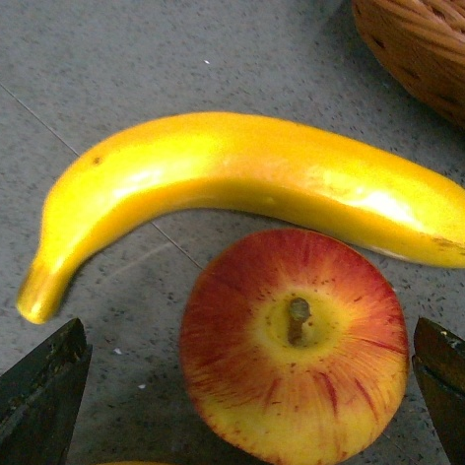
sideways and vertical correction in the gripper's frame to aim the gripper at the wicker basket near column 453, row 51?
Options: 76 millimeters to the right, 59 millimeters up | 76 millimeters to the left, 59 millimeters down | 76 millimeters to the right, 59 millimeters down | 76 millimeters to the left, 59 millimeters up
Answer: 76 millimeters to the right, 59 millimeters up
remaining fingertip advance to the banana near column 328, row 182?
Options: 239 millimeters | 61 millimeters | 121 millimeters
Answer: 61 millimeters
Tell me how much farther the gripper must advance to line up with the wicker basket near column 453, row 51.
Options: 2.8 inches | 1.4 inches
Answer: 2.8 inches
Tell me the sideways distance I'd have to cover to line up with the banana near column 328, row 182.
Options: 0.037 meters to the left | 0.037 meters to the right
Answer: 0.037 meters to the right
